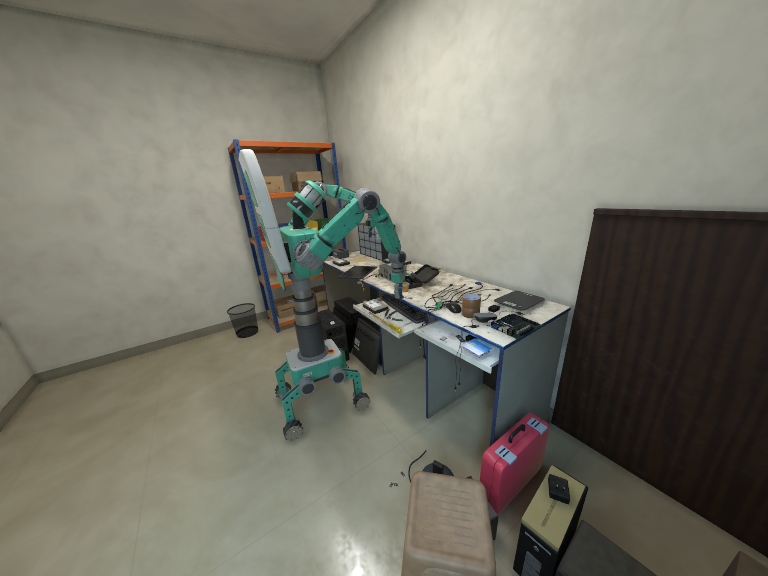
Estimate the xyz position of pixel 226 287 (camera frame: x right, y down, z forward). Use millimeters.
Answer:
(-1671, -5, 2874)

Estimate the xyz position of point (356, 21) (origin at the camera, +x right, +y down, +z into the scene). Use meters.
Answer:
(-0.217, -2.106, 2.140)

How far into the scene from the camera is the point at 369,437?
62.42 inches

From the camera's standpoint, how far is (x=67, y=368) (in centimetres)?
233.5

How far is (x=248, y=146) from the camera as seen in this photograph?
2.497 metres

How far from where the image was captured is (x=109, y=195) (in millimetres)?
2216

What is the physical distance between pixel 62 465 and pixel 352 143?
3084 millimetres

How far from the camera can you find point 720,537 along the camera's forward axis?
3.494 feet

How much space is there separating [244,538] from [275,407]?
755mm

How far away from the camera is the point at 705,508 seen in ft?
3.656

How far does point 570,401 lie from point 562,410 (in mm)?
89

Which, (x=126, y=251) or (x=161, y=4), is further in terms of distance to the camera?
(x=126, y=251)

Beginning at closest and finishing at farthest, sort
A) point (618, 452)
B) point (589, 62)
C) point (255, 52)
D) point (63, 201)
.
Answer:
point (589, 62)
point (618, 452)
point (63, 201)
point (255, 52)

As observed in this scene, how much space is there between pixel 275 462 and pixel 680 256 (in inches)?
80.61

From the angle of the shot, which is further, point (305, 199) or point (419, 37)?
point (419, 37)

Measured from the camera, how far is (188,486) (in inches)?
54.27

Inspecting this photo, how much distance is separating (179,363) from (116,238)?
3.902ft

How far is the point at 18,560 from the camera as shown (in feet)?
3.707

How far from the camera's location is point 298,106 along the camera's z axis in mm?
2814

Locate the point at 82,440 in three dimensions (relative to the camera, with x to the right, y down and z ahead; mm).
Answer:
(-1879, 950, 1688)

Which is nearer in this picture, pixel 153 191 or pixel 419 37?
pixel 419 37

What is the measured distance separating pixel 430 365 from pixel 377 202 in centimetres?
94.7

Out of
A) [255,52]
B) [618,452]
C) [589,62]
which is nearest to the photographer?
[589,62]
